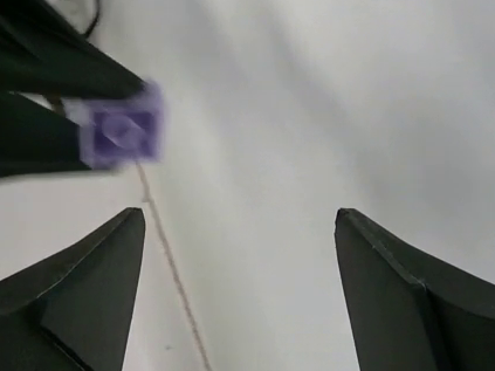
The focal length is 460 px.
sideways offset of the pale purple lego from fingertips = left 5cm
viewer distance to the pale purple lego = 19cm
